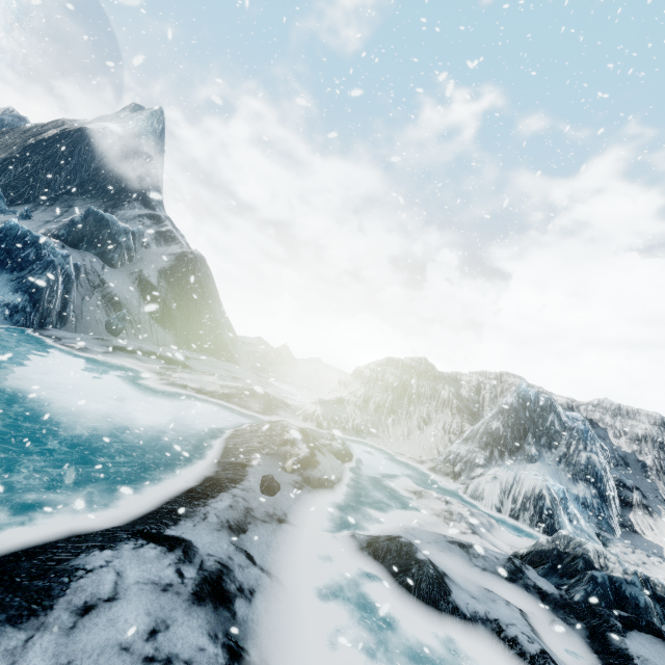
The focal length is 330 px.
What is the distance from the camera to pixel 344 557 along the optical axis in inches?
231

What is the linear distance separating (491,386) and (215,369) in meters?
19.9

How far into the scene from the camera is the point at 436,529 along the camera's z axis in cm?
810

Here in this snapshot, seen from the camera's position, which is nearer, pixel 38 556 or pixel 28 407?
pixel 38 556

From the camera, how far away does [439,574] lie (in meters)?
5.50

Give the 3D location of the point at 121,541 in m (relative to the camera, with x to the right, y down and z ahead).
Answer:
(-2.48, 2.45, 3.90)

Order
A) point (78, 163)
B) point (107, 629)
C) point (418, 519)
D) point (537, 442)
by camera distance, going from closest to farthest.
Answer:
point (107, 629)
point (418, 519)
point (537, 442)
point (78, 163)

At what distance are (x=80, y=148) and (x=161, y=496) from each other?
52364mm

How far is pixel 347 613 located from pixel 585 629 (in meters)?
4.15

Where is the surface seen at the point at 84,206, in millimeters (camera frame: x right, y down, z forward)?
(-28345, -14440, 38031)

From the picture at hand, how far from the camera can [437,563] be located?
6.38 m

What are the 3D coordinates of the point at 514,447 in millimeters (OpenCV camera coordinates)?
(8492, 5347, 15484)

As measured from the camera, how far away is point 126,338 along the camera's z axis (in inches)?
987

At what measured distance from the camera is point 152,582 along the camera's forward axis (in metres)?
3.47

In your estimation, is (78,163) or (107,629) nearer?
(107,629)

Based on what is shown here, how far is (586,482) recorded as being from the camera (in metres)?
13.7

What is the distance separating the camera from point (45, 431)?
7609 mm

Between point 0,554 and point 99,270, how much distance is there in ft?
97.3

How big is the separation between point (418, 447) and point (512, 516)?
629 cm

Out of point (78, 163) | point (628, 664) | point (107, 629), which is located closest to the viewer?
point (107, 629)

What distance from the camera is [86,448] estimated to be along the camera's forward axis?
7418 millimetres

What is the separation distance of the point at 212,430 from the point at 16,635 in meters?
8.78
